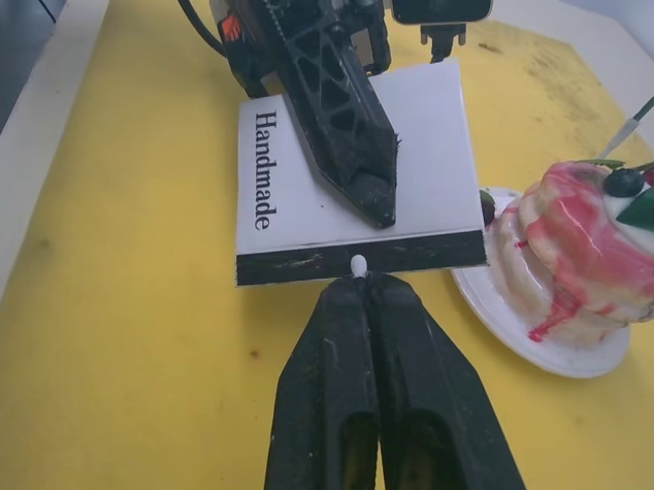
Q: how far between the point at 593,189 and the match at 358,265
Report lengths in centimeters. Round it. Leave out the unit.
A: 13
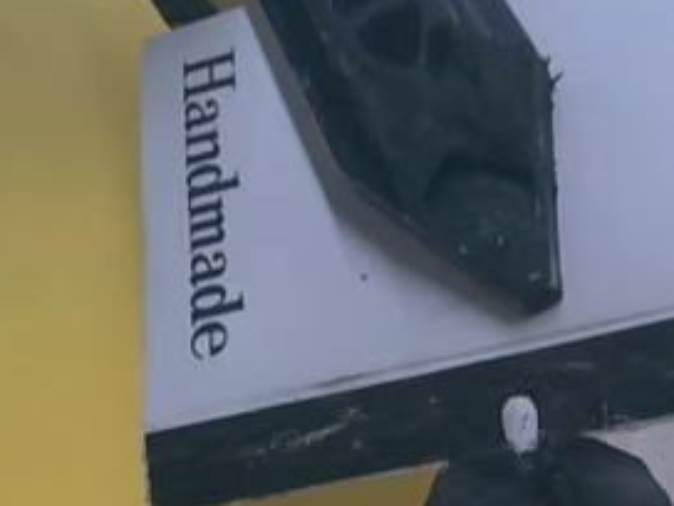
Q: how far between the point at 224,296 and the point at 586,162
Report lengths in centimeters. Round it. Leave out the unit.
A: 5
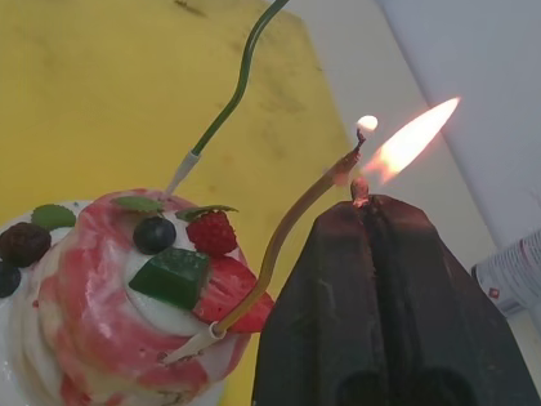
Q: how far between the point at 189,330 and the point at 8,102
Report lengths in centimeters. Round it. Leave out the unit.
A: 19
